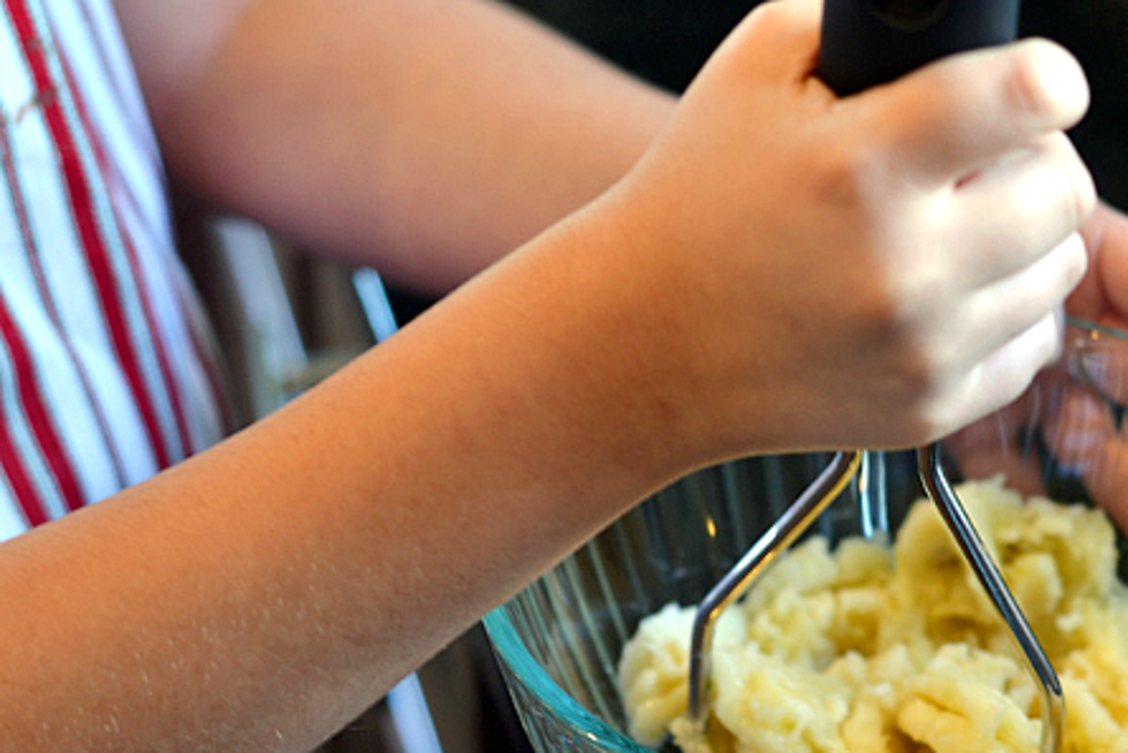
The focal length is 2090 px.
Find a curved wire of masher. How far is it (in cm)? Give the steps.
Position in the image: (961, 538)
Edges: (743, 559), (1022, 614)
Span in pixels = √((1022 − 743)² + (614 − 559)²) = 284 px
Actual span ≈ 7.1 cm
Depth = focal length × actual span / span in pixels = 2090 × 7.1 / 284 = 52.2 cm
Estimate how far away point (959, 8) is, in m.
0.407
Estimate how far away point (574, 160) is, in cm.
70.3
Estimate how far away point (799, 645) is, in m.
0.586
